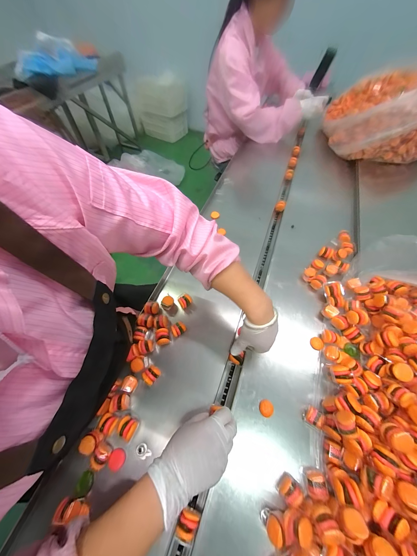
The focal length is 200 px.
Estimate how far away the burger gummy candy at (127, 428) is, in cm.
36.7
